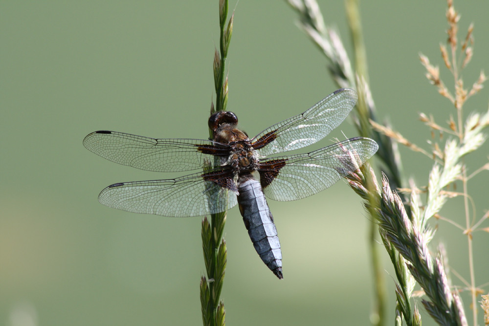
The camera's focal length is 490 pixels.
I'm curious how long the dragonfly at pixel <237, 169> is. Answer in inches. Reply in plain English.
The estimated length of the dragonfly at pixel <237, 169> is 2.8 in.
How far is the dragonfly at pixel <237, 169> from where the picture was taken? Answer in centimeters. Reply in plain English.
The estimated depth of the dragonfly at pixel <237, 169> from the camera is 12.6 cm.
